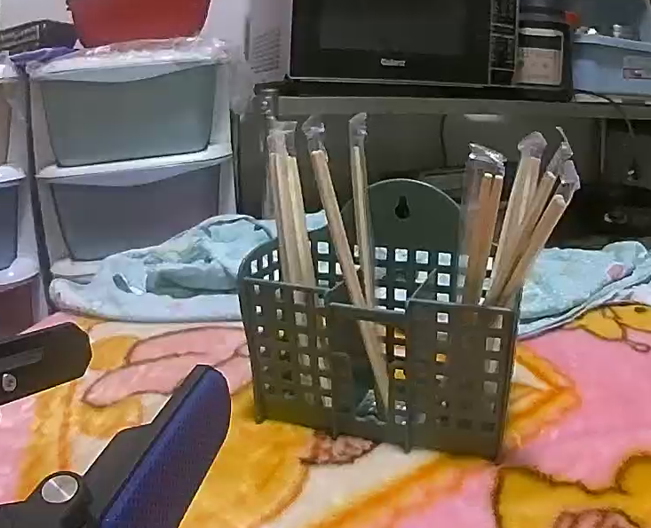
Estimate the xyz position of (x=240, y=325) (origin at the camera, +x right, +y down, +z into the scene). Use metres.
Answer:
(-0.086, 0.061, 0.540)

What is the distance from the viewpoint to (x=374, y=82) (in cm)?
92.2

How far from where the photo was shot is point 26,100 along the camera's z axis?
0.789 metres

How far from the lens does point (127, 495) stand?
0.263ft

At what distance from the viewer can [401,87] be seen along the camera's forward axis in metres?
0.944

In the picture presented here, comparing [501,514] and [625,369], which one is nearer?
[501,514]

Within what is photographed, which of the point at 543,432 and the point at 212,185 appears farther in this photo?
the point at 212,185

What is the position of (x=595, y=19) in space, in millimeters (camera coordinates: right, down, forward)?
(689, -648, 1204)

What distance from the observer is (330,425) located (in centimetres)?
36.0

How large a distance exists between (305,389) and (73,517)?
11.49 inches

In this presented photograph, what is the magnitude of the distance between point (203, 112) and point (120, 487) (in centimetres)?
86.7

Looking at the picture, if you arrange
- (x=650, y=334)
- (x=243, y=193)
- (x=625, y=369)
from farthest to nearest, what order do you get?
(x=243, y=193)
(x=650, y=334)
(x=625, y=369)

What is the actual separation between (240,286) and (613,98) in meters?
1.196

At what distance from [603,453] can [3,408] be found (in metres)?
0.449

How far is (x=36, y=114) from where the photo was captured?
79.8 cm

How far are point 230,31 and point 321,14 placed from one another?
0.377 metres

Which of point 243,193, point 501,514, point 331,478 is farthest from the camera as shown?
point 243,193

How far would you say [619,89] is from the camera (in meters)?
1.164

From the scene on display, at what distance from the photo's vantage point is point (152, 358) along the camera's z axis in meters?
0.473

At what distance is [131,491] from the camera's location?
0.081m

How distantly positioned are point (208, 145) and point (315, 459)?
686 millimetres

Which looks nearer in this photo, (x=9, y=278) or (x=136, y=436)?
(x=136, y=436)

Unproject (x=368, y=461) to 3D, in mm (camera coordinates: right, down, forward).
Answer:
(23, 125, 331)
